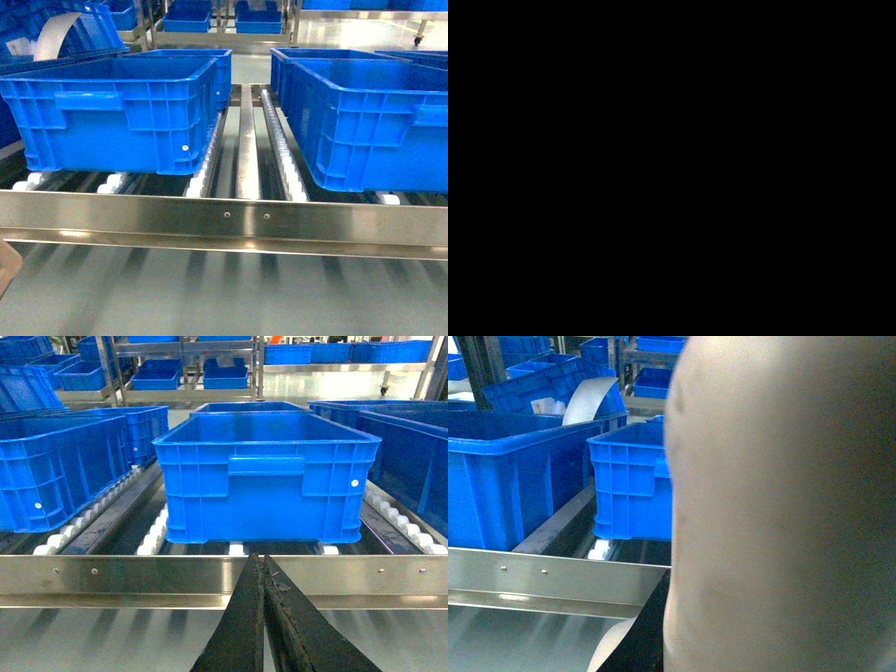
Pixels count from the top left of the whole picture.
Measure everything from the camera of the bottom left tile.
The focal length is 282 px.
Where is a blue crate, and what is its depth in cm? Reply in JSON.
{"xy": [266, 476], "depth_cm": 39.9}
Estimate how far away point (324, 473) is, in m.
0.396
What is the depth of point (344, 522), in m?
0.431
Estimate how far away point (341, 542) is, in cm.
43.8
